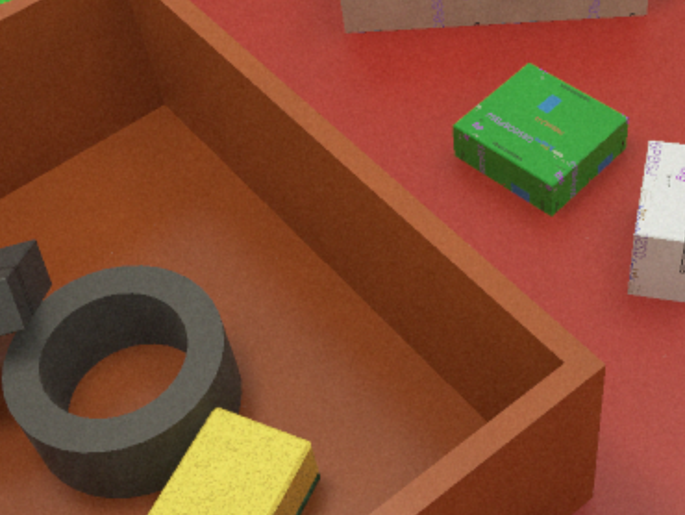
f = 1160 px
The spot at pixel (415, 460) — depth, in inches? Roughly is fine.
23
i need the depth for the spot at pixel (537, 428)
[inches] Roughly is fine.
18
Let me know the depth of the spot at pixel (49, 252). [inches] Roughly is fine.
28
I'd like the distance from the camera to the spot at pixel (206, 125). [inches] Roughly is fine.
28
The spot at pixel (13, 395) — depth, in inches? Roughly is fine.
23
